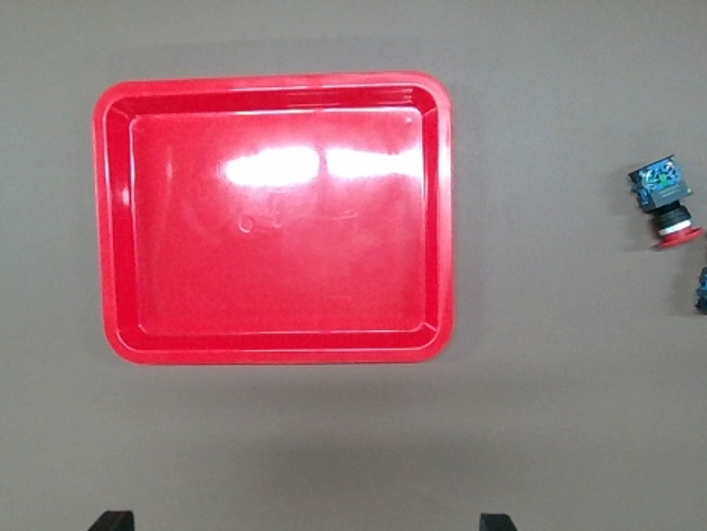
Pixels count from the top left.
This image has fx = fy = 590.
[INFO] the point at (x=333, y=195) distance from lens: 570 mm.
[INFO] lens-to-point at (x=401, y=71) distance: 539 mm.
[INFO] measured depth of the point at (x=104, y=251): 548 mm.
[INFO] depth at the point at (x=549, y=335): 567 mm.
[INFO] the point at (x=288, y=453) distance from viewpoint: 580 mm.
[INFO] range to the point at (x=80, y=41): 576 mm.
[INFO] depth at the point at (x=193, y=177): 574 mm.
[INFO] est. distance the point at (x=288, y=453) to the point at (x=333, y=195): 261 mm.
